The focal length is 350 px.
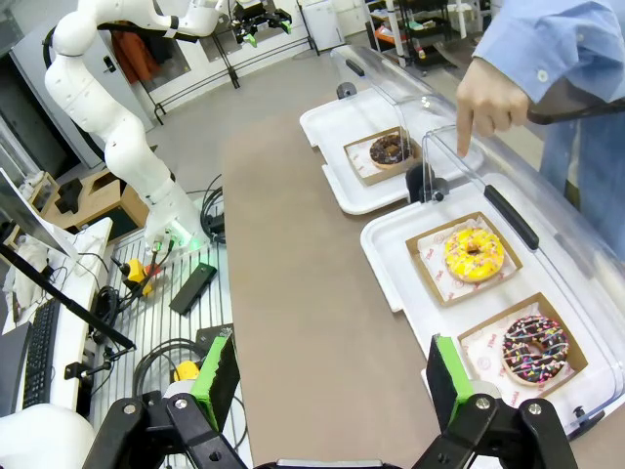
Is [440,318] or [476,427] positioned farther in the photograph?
[440,318]

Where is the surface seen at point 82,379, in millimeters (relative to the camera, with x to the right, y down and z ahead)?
(-610, 356, 730)

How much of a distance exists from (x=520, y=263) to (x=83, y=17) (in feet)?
3.374

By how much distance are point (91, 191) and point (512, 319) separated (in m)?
3.041

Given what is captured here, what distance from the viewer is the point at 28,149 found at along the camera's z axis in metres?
3.599

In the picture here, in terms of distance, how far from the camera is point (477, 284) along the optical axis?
0.496 metres

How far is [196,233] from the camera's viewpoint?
3.222 ft

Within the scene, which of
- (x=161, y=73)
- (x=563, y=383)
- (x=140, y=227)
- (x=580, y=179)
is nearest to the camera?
(x=563, y=383)

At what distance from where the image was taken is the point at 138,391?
0.716m

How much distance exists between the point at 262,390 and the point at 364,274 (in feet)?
0.816

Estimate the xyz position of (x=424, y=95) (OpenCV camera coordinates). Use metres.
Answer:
(0.194, -0.268, 0.590)

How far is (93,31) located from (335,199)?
0.717 m

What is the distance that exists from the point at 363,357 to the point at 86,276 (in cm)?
95.6

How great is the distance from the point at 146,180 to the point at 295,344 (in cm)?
61.9

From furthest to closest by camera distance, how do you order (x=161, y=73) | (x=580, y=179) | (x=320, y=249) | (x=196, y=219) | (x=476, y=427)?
(x=161, y=73) → (x=196, y=219) → (x=320, y=249) → (x=580, y=179) → (x=476, y=427)

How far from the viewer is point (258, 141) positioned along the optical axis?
98.5 centimetres

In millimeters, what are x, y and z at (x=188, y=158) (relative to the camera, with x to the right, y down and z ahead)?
(-1092, -706, 2817)

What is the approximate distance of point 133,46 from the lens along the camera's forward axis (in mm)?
3126

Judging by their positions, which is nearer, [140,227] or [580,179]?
[580,179]

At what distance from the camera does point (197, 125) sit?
323.7cm

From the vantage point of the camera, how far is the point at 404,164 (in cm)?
70.0

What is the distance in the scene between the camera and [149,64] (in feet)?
11.066

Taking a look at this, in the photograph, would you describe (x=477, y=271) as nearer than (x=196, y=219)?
Yes
